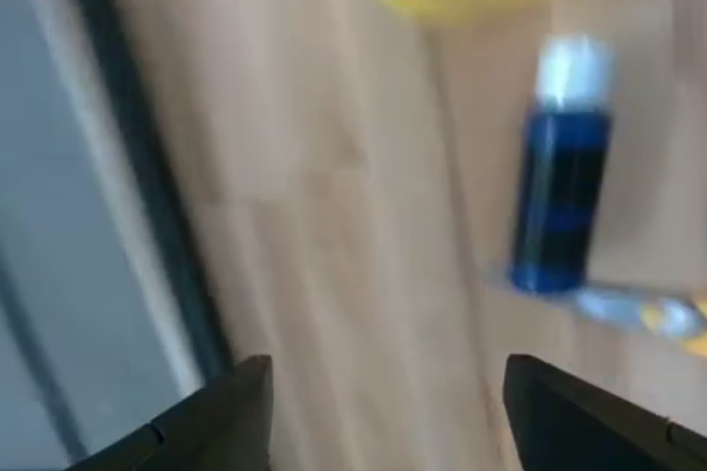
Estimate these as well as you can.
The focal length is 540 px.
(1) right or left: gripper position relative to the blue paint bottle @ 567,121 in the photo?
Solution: Left
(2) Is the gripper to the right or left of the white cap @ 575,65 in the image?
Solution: Left
